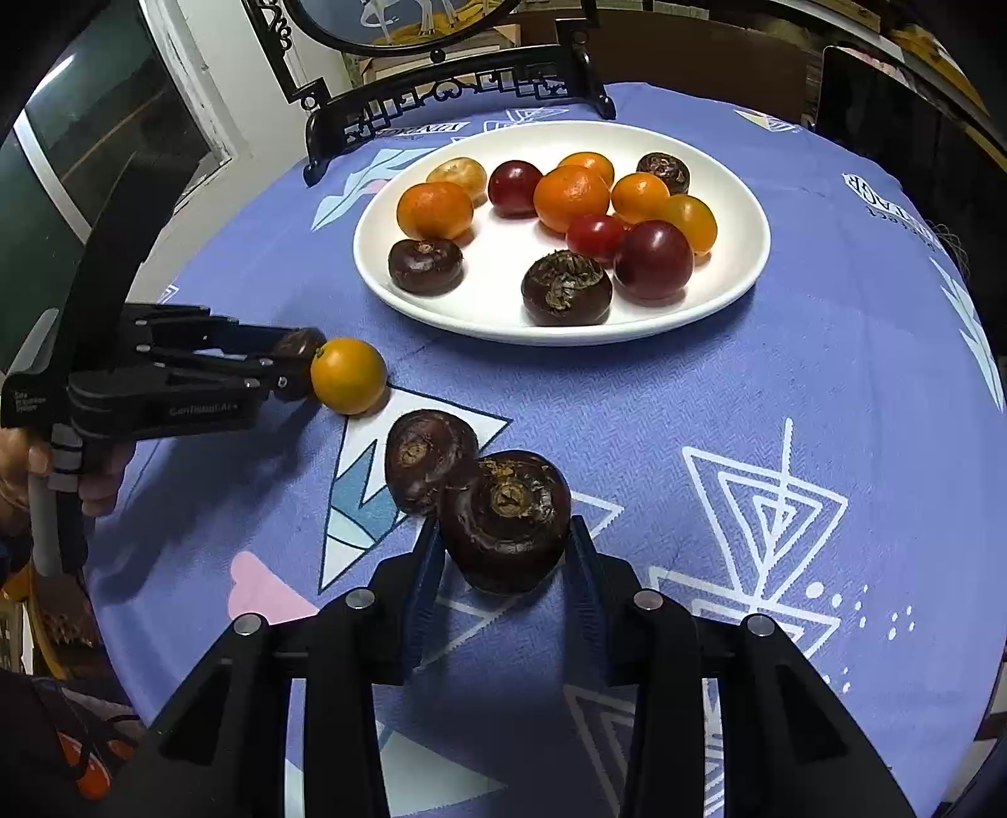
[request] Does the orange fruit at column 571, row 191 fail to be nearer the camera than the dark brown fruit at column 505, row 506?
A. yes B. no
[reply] A.
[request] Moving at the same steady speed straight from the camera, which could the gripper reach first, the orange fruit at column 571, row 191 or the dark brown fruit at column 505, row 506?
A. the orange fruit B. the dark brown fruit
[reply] B.
